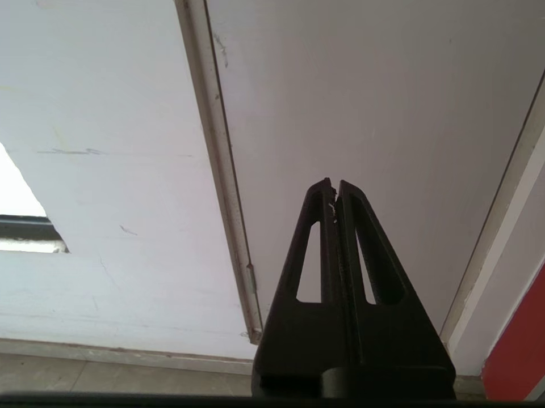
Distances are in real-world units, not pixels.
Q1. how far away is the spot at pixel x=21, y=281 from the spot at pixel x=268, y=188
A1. around 749 millimeters

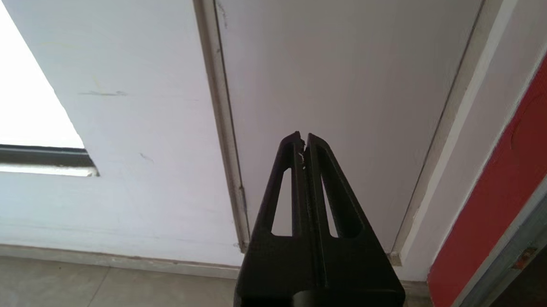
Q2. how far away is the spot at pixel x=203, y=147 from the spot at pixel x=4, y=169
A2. around 705 millimeters

